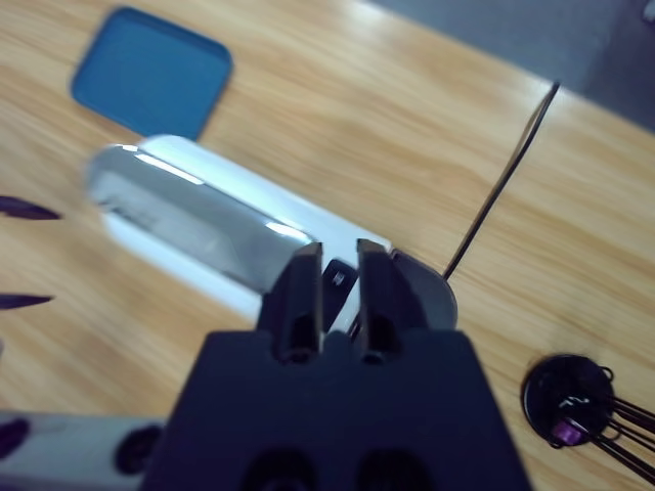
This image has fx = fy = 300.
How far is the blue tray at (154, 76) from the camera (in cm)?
44.2
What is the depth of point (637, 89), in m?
1.082
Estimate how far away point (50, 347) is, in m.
0.441
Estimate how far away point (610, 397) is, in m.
0.361
